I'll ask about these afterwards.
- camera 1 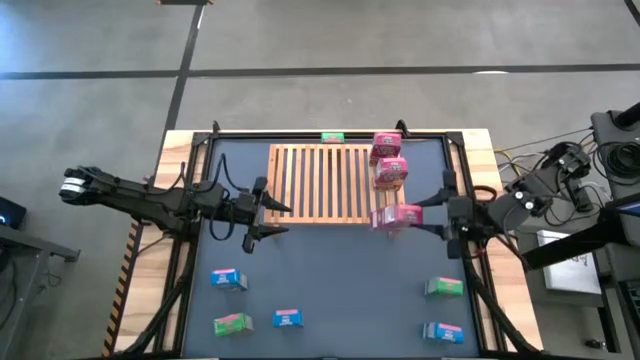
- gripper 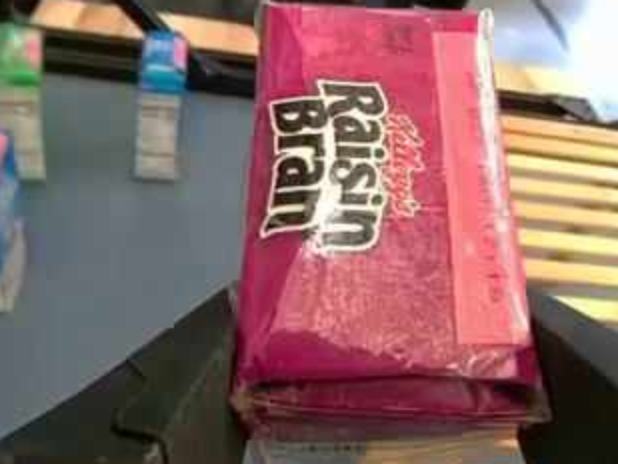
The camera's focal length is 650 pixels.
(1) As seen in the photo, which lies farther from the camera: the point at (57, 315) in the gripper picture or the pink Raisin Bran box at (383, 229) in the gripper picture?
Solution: The point at (57, 315) in the gripper picture
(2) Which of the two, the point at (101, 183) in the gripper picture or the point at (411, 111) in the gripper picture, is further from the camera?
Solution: The point at (101, 183) in the gripper picture
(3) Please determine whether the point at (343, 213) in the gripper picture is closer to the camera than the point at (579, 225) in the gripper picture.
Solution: Yes
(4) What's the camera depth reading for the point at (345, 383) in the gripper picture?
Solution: About 87 mm
